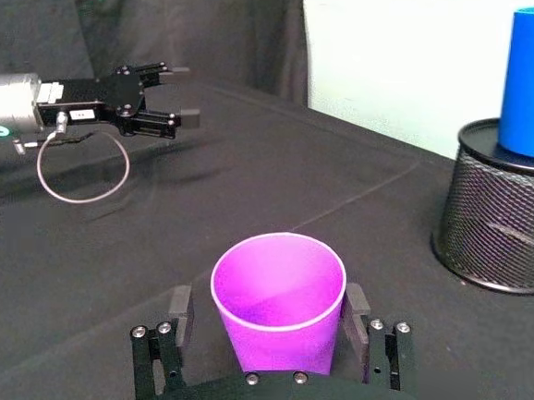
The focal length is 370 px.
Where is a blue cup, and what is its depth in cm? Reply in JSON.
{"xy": [519, 108], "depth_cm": 21.7}
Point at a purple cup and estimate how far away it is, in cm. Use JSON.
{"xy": [279, 284], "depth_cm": 17.7}
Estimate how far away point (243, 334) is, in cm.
14.5
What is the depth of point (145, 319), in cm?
25.9
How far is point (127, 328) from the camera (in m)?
0.253
